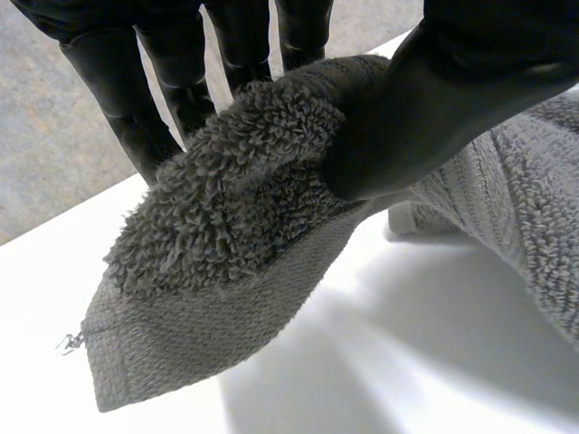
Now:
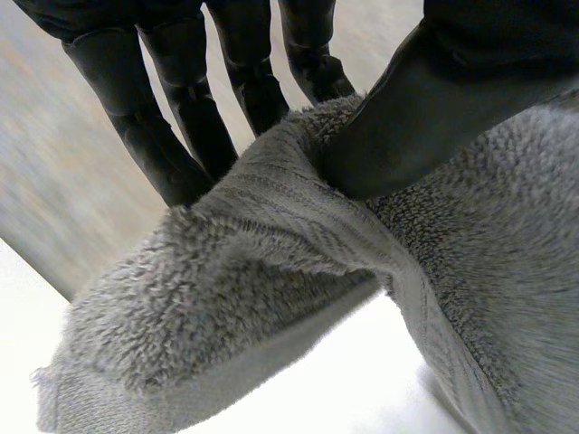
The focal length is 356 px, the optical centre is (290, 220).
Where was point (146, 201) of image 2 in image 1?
out of view
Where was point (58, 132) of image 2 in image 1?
out of view
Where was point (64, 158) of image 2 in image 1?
out of view
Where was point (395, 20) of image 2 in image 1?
out of view
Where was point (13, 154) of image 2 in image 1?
out of view
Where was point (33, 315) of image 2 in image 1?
out of view
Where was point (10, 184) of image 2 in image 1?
out of view
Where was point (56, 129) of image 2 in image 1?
out of view
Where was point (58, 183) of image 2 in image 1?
out of view
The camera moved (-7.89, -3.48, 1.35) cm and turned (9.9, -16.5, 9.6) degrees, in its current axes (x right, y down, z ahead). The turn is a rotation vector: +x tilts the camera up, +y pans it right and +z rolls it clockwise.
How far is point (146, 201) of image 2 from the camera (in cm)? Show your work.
In image 1: out of view, so can't triangulate
Estimated depth: about 64.8 cm
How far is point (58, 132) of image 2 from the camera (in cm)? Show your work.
In image 1: out of view, so can't triangulate
Estimated depth: about 60.2 cm
